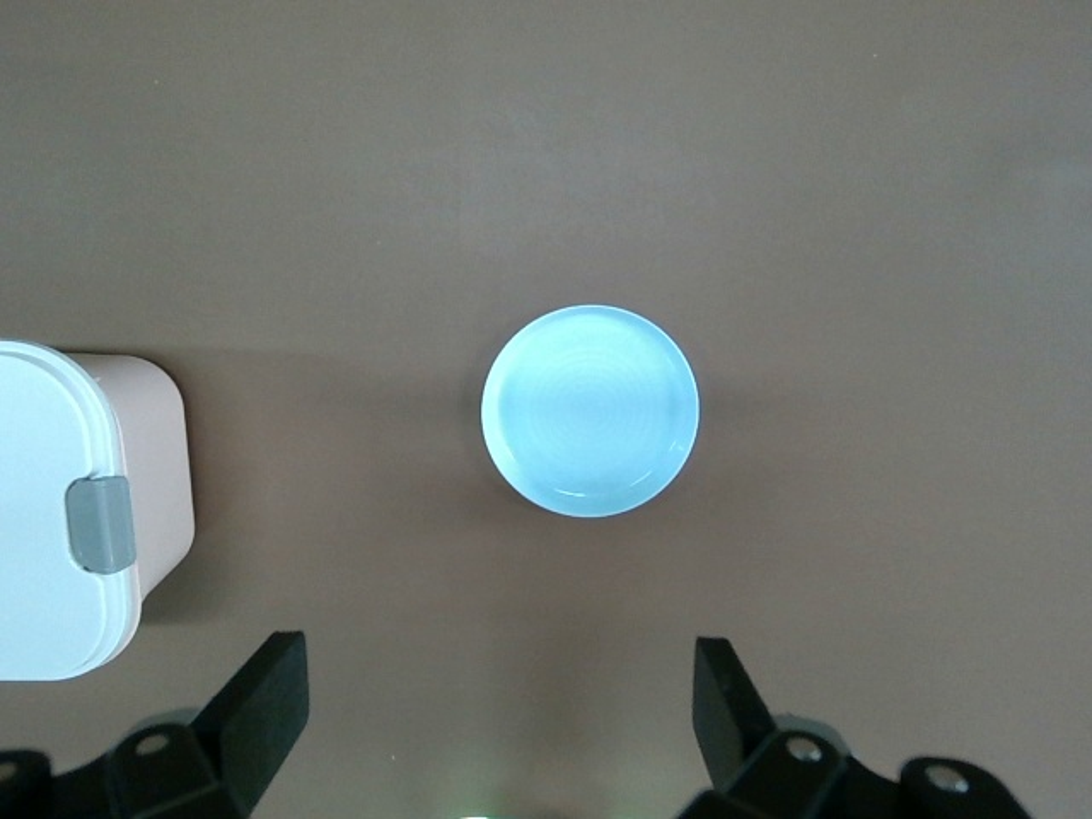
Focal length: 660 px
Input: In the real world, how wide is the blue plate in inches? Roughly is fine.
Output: It measures about 7 in.
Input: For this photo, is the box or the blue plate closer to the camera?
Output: I'd say the box.
